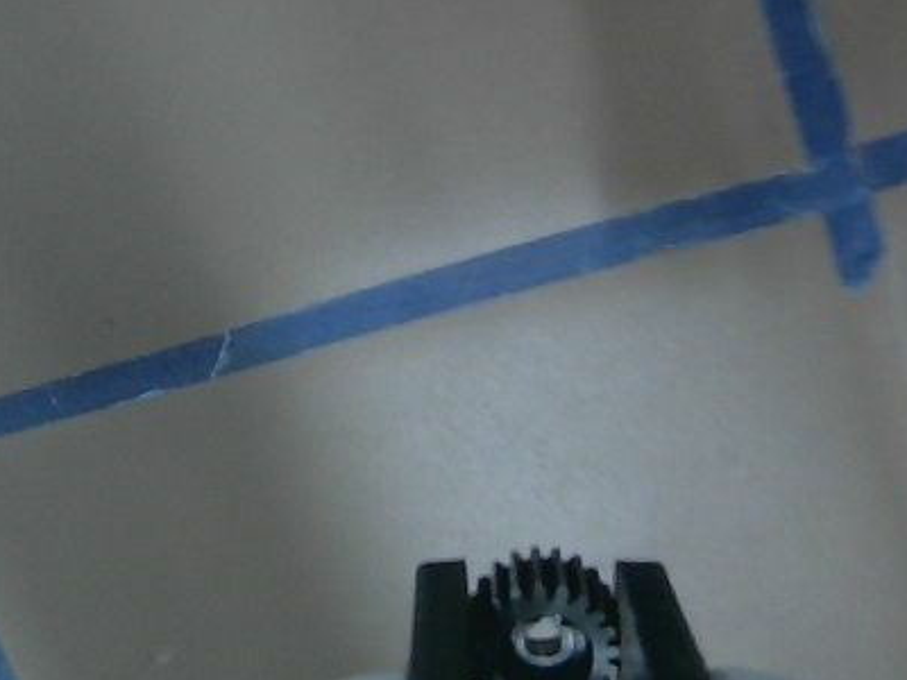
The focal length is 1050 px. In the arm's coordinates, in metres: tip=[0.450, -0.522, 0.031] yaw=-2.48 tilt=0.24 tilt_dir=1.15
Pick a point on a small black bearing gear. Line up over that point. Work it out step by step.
Small black bearing gear: at (545, 624)
Spot straight below the gripper: (540, 628)
Error right in the picture ≈ 0.003 m
Error up in the picture ≈ 0.012 m
Picture right, in the arm's axes = (cos(yaw), sin(yaw)) = (cos(-2.48), sin(-2.48)) = (-0.789, -0.614)
Picture up, in the arm's axes = (-sin(yaw), cos(yaw)) = (0.614, -0.789)
Move = error right * picture right + error up * picture up = 0.003 * (-0.789, -0.614) + 0.012 * (0.614, -0.789) = (0.005, -0.011) m
New position = tip + move = (0.450, -0.522) + (0.005, -0.011) = (0.455, -0.533) m
Distance to move = sqrt(0.005^2 + (-0.011)^2) = 0.012 m
Lined up already (within 0.02 m)? 0.012 < 0.02, so yes
